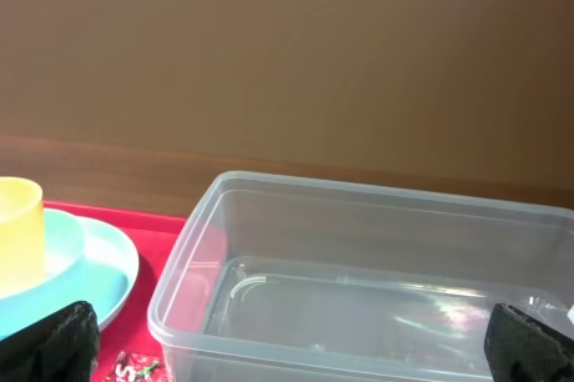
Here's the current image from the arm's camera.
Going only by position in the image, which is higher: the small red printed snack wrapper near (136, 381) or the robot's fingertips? The robot's fingertips.
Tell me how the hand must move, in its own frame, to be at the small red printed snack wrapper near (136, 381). Left: 10.2cm, down: 16.1cm, forward: 11.0cm.
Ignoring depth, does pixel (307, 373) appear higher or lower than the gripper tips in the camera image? Lower.
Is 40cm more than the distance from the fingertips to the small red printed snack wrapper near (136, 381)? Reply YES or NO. YES.
